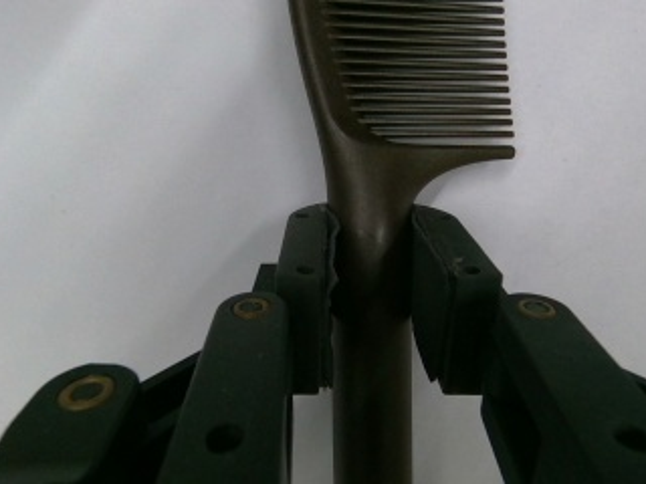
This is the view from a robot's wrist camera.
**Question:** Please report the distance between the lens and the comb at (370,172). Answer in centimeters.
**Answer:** 8.8

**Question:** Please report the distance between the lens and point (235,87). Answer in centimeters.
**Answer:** 11.1

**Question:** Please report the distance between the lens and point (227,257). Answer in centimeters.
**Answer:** 11.3

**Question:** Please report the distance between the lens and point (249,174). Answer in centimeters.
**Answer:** 11.2

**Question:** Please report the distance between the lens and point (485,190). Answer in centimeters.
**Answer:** 10.9

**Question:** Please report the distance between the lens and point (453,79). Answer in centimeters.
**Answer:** 9.4

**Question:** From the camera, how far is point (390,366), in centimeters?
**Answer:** 9.0

